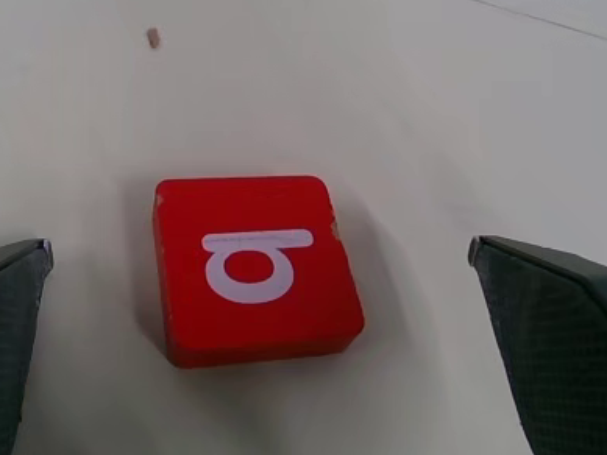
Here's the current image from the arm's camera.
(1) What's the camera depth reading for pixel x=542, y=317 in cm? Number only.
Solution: 8
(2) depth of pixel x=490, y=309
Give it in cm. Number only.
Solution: 10
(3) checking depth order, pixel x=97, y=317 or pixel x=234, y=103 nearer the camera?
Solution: pixel x=97, y=317
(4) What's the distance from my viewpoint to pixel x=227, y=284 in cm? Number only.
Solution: 10
